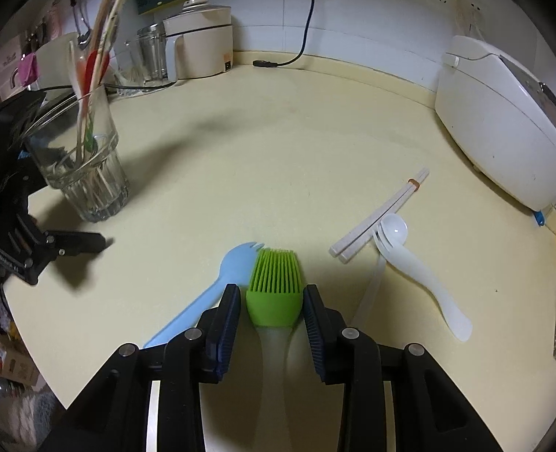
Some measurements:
(1) What depth would a depth sensor at the camera report for the spot at pixel (227, 218)?
Solution: 168 mm
(2) From the camera, how far is the bench at (273, 149)?
Solution: 227 mm
(3) Estimate the camera's range to the green brush at (274, 292).
Solution: 116 mm
(4) Taking the spot at pixel (361, 196) as the reference, how far behind it is the spot at pixel (234, 68) in depth?
Solution: 291 mm
